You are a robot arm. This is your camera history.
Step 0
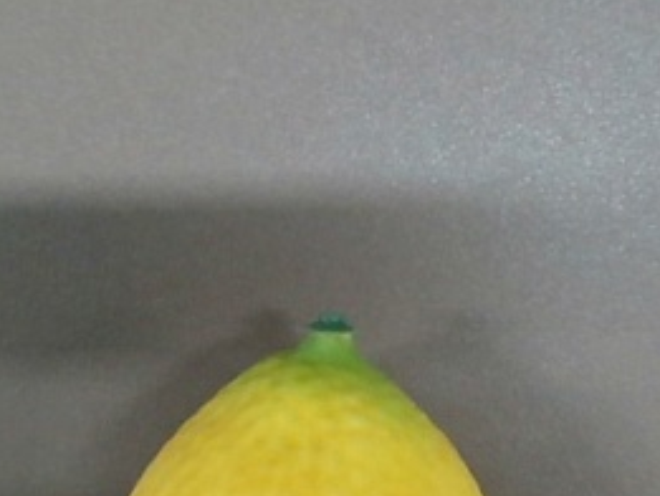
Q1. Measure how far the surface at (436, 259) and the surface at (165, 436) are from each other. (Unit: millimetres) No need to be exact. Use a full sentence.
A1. The Euclidean distance from the surface at (436, 259) to the surface at (165, 436) measures 58mm.

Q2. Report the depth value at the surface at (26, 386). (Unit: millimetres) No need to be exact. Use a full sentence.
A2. From where the picture was taken, the surface at (26, 386) is about 180mm away.

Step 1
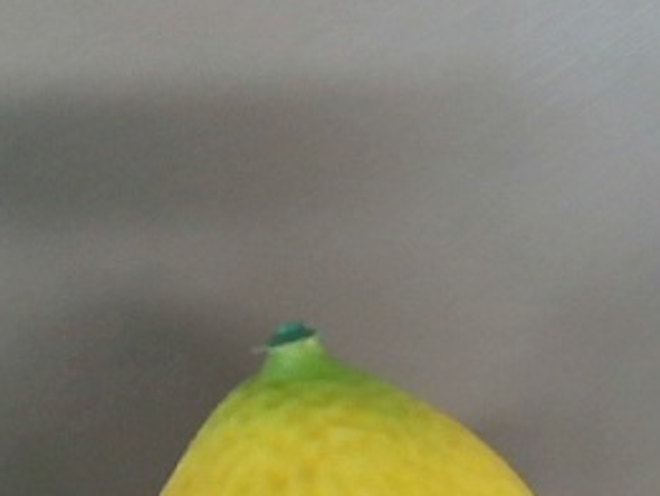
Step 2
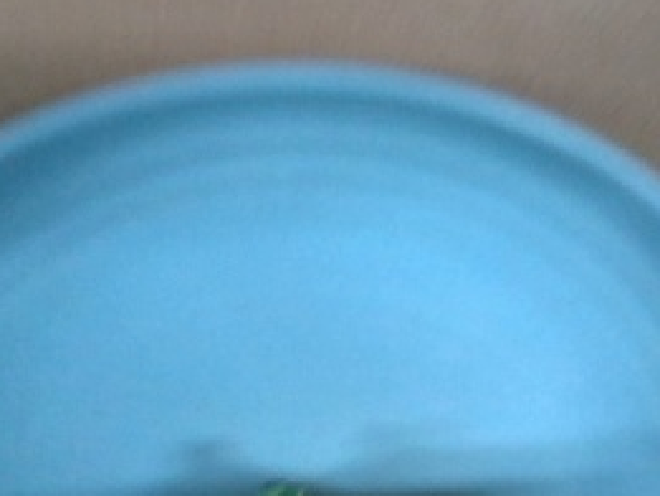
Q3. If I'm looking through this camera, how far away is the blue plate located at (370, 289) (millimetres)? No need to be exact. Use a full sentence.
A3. From the look of it, the blue plate located at (370, 289) is 180mm from the camera.

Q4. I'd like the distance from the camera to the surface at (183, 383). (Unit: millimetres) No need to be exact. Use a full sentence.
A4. The z-distance from the camera to the surface at (183, 383) is 184mm.

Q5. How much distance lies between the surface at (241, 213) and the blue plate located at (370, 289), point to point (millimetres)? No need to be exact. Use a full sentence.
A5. The estimated distance from the blue plate located at (370, 289) to the surface at (241, 213) is 27mm.

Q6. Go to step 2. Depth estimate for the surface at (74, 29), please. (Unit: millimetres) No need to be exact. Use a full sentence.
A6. From the look of it, the surface at (74, 29) is 179mm from the camera.

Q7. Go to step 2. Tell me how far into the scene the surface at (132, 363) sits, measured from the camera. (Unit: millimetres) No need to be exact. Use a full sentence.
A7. The surface at (132, 363) sits 183mm from the camera.

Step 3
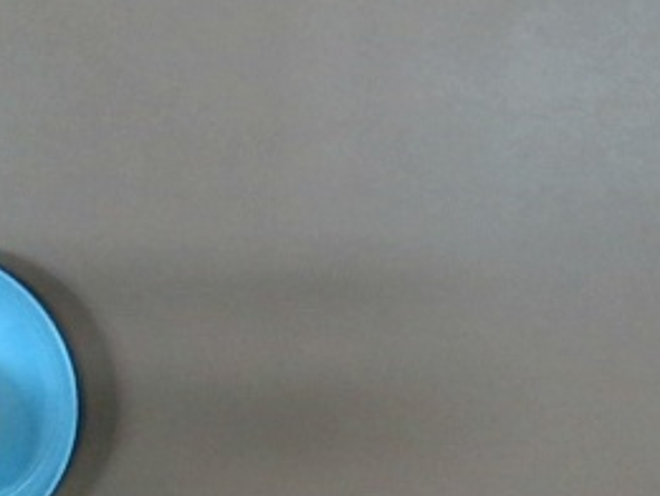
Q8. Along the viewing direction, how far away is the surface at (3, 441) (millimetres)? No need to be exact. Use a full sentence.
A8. The surface at (3, 441) has a depth from the camera of 649mm.

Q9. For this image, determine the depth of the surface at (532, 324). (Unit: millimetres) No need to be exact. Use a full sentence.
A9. In camera coordinates, the surface at (532, 324) has a depth of 611mm.

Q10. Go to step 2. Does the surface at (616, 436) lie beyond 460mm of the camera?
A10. No

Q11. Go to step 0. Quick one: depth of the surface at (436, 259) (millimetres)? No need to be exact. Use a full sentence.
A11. The range from the camera to the surface at (436, 259) is 174mm.

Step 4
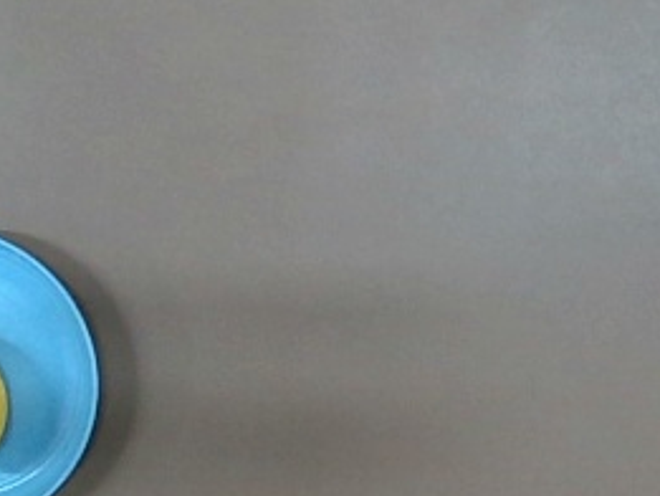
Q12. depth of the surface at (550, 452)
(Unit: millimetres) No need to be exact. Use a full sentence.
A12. The surface at (550, 452) is at a depth of 626mm.

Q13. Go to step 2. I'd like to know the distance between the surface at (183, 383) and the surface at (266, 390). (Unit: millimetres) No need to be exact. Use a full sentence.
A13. The segment joining the surface at (183, 383) and the surface at (266, 390) has a length of 15mm.

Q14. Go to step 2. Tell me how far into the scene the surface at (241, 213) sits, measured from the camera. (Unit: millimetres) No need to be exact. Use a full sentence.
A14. The depth at the surface at (241, 213) is 174mm.

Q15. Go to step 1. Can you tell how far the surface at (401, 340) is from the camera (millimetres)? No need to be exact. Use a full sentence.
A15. Seen from the camera, the surface at (401, 340) lies at a depth of 236mm.

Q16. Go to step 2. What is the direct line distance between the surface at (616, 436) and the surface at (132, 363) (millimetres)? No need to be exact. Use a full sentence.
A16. A string stretched from the surface at (616, 436) to the surface at (132, 363) would measure 92mm.

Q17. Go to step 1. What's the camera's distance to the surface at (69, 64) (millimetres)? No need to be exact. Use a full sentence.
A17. Along the camera's viewing axis, the surface at (69, 64) is 230mm out.

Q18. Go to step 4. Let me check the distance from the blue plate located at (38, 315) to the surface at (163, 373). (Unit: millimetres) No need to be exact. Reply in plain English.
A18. Straight-line distance, the blue plate located at (38, 315) to the surface at (163, 373): 88mm.

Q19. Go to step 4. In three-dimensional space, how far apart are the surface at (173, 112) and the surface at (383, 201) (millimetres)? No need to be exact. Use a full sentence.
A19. Taking depth into account, the surface at (173, 112) and the surface at (383, 201) are 148mm apart.

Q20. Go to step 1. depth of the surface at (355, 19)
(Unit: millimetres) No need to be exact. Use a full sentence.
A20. Looking through the camera, the surface at (355, 19) is about 223mm away.

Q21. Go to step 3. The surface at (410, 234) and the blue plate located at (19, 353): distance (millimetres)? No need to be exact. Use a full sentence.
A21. The surface at (410, 234) and the blue plate located at (19, 353) sit about 261mm from each other.

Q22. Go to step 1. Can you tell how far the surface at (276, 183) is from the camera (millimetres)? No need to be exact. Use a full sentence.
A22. The surface at (276, 183) has a depth from the camera of 231mm.

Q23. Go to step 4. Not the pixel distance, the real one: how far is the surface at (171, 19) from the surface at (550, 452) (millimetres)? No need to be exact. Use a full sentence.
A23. A straight line from the surface at (171, 19) to the surface at (550, 452) would be 373mm long.

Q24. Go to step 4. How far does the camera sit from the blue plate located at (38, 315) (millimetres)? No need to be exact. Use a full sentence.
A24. Relative to the camera, the blue plate located at (38, 315) sits at a depth of 657mm.

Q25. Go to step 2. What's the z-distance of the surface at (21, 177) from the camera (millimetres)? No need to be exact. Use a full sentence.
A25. The image puts the surface at (21, 177) at a depth of 165mm.

